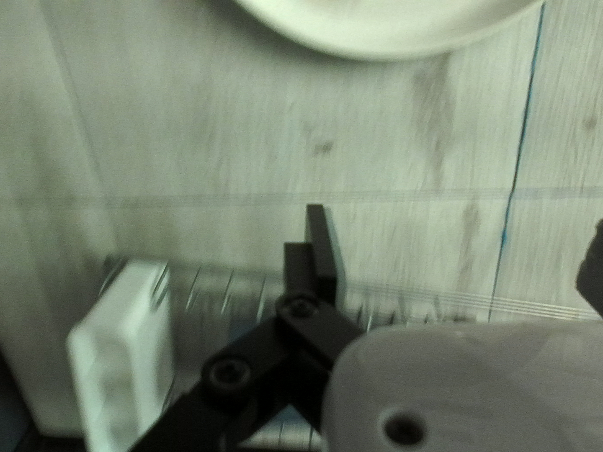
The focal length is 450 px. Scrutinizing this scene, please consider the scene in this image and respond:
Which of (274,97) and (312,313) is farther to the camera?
(274,97)

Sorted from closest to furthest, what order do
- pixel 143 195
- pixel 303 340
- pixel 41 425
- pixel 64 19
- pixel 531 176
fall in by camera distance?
1. pixel 303 340
2. pixel 64 19
3. pixel 531 176
4. pixel 143 195
5. pixel 41 425

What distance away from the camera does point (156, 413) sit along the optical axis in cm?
36.1

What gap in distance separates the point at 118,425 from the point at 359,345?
1.088 ft

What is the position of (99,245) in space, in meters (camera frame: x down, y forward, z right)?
(0.016, 0.368, -0.169)

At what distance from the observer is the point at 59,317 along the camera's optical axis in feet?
1.345

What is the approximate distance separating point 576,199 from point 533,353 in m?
0.294

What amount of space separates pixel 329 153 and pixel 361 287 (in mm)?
118

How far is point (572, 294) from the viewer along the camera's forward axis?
1.194ft

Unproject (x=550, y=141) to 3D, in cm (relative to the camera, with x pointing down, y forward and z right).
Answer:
(-5.6, 30.6, 16.3)

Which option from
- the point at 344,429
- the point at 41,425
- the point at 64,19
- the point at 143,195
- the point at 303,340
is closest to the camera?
the point at 344,429

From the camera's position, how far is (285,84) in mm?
297

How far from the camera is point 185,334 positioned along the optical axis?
40.6 centimetres

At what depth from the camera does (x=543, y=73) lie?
0.939ft

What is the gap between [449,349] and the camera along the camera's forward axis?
0.078 meters

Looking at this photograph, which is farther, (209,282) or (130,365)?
(209,282)

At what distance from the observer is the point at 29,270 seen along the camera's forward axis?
0.386 metres

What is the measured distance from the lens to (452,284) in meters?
0.366

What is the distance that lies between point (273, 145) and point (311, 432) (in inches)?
12.07

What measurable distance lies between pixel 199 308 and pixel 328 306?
30.6 cm

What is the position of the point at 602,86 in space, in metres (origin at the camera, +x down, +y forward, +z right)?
(-0.086, 0.288, 0.185)

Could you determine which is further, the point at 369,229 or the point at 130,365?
the point at 369,229

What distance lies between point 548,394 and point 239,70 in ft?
0.883
